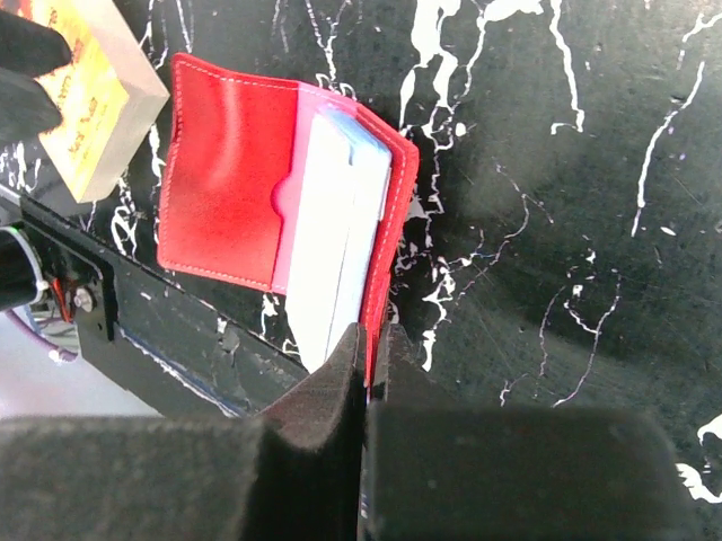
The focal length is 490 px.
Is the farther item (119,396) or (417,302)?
(119,396)

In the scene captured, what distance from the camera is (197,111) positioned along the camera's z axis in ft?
0.714

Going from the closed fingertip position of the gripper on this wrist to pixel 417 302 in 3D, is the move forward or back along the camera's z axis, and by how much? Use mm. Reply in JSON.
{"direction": "forward", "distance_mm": 67}

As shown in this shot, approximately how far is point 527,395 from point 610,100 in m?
0.117

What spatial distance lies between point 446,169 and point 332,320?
0.240 ft

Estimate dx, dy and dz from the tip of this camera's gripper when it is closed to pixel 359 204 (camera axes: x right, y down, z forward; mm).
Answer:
(-5, -41, 14)

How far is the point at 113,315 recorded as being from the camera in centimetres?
38.8

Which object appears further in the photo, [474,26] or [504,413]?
[474,26]

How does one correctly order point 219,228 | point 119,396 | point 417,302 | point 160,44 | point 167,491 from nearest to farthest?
point 167,491
point 417,302
point 219,228
point 160,44
point 119,396

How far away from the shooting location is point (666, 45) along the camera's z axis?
0.446 feet

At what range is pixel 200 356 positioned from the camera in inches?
13.26

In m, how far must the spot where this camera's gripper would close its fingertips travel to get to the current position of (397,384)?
0.057

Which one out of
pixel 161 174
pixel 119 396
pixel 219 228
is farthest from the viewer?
pixel 119 396

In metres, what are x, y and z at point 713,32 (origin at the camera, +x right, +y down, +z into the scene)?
(0.099, -0.067, 0.128)

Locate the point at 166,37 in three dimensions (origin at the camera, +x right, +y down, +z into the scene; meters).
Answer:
(-0.099, -0.119, 0.259)

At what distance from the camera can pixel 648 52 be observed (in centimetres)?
13.9

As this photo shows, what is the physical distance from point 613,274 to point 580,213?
24 millimetres

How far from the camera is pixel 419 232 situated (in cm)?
20.5

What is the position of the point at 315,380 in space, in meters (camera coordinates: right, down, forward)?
(-0.009, 0.022, 0.099)

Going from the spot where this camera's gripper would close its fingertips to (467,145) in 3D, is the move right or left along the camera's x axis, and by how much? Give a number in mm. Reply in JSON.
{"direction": "right", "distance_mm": 35}

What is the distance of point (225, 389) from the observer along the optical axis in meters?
0.331

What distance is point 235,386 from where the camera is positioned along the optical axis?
323 millimetres

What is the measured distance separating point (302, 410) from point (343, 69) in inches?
6.33

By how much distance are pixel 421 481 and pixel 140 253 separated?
34.1 centimetres

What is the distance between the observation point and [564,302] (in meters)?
0.177

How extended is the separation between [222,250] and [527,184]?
14.6 centimetres

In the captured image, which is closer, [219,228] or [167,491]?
[167,491]
